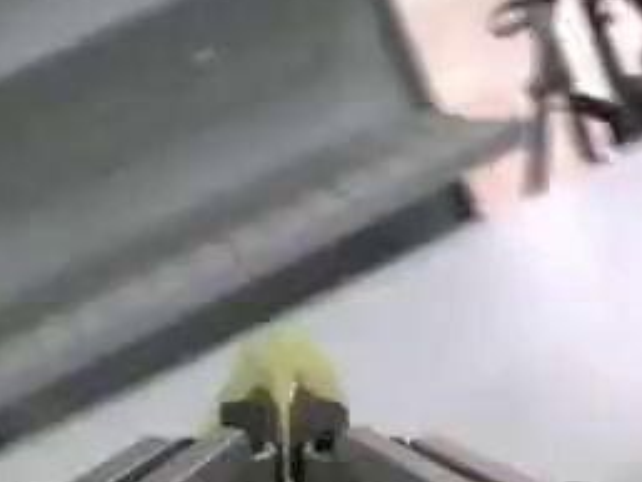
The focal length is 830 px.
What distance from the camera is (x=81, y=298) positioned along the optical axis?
116.0 centimetres

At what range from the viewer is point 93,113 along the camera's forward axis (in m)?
1.309

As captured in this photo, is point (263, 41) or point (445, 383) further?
point (263, 41)

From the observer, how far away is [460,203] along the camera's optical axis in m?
1.470

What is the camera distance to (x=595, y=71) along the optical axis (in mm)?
1459

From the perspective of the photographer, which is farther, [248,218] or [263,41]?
[263,41]

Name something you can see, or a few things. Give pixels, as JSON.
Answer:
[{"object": "green cloth", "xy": [273, 363]}]

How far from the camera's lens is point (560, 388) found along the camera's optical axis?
401 millimetres

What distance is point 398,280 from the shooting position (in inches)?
23.81

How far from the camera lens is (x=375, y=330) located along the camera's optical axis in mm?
538

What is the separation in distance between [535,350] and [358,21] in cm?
106.1

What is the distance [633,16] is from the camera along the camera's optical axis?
1.231 meters

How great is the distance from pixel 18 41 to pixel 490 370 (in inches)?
28.51

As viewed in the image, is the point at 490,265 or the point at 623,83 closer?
the point at 490,265

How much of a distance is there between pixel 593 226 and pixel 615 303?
0.374ft

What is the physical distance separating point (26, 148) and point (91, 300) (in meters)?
0.320

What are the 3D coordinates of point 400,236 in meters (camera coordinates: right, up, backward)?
(0.134, 0.010, -1.457)

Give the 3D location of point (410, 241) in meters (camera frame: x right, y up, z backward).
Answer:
(0.151, 0.001, -1.465)
